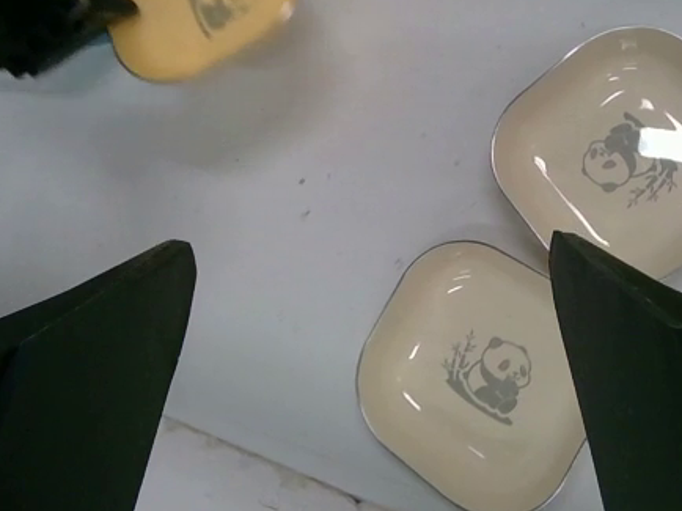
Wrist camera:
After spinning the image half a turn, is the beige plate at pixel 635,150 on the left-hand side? yes
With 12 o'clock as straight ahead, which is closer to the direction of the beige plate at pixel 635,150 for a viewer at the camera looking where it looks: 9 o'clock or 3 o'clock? 3 o'clock
